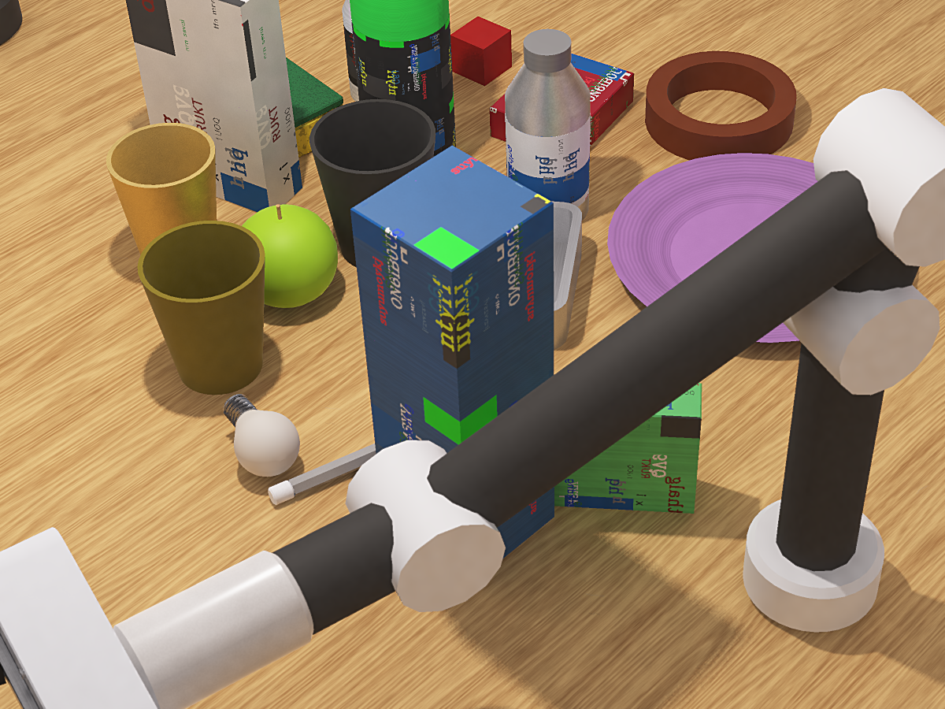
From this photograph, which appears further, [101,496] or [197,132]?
[197,132]

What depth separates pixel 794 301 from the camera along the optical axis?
2.460ft

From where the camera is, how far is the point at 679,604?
36.25 inches

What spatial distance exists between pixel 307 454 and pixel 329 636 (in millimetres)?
135

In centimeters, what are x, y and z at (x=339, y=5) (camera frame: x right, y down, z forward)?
(-10.5, -27.5, 136.7)

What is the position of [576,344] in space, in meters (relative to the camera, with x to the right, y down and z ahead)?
(0.065, -0.006, 1.071)

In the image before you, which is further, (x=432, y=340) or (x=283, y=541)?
(x=283, y=541)

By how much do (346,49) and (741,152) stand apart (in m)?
0.29

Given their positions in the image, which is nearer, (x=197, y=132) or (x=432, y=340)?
(x=432, y=340)

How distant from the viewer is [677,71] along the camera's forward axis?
124.2 cm

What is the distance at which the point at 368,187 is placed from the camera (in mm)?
1068

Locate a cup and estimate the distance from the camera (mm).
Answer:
[163, 165], 1123 mm

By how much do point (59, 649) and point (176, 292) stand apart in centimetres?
36.2

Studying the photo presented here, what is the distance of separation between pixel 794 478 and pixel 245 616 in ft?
0.94

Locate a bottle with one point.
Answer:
(549, 122)

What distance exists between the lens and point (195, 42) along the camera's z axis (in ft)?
3.62

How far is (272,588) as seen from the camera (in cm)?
75.1

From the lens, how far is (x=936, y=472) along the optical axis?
984 mm

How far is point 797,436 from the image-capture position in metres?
0.84
